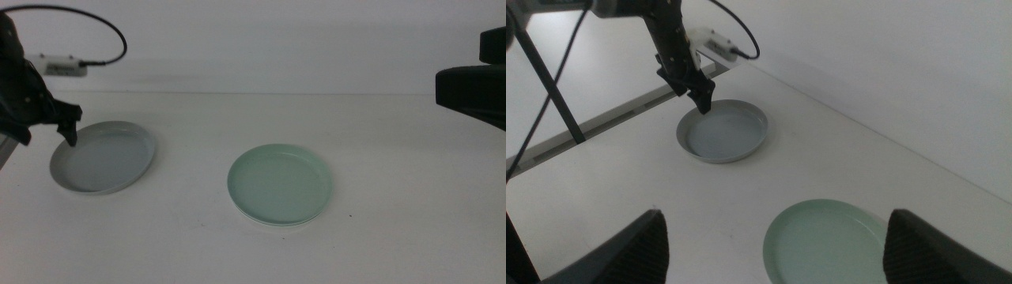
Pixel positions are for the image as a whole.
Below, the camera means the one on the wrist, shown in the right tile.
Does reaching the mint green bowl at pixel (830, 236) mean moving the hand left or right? Right
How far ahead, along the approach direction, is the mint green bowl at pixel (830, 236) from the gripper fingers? 0.354 metres
